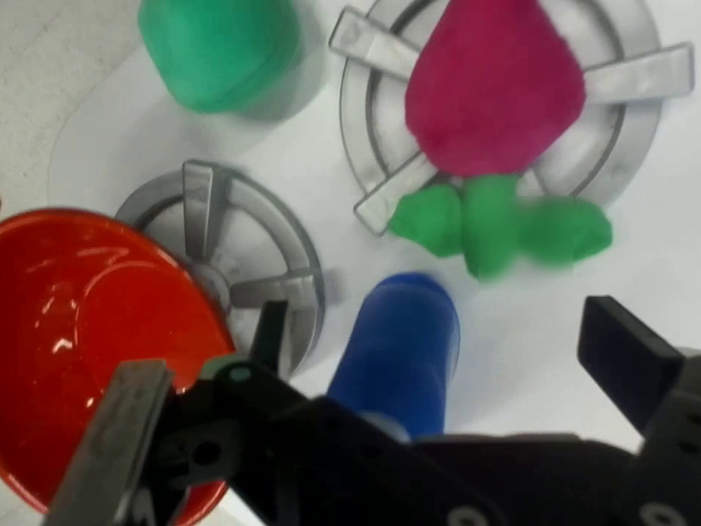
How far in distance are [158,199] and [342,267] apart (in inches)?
4.29

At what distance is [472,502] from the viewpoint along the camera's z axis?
72 mm

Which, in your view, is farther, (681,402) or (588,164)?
(588,164)

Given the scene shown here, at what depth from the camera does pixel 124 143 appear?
0.298 meters

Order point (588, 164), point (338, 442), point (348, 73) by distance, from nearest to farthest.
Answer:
1. point (338, 442)
2. point (588, 164)
3. point (348, 73)

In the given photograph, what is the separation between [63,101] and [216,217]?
67.1cm

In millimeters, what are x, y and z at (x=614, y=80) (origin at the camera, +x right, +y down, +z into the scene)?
(98, -67, 200)

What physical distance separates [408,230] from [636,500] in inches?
6.59

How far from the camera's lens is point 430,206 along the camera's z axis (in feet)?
0.745

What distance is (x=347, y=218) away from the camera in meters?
0.273

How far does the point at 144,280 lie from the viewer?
28.8cm

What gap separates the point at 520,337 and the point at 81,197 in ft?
0.847

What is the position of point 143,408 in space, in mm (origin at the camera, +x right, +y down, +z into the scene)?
(-39, 28, 101)

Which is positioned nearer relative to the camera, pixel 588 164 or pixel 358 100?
pixel 588 164

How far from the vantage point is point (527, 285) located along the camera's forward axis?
0.256m

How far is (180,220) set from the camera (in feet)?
0.974

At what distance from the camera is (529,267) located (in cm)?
25.3

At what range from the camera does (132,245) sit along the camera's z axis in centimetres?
25.2

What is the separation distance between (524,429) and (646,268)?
0.325 ft

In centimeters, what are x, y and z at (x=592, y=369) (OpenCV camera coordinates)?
(7.0, 3.1, 15.7)

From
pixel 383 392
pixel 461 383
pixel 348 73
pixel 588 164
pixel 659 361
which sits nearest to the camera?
pixel 659 361

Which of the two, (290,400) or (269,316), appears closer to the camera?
(290,400)

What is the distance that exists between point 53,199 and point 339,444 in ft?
0.989
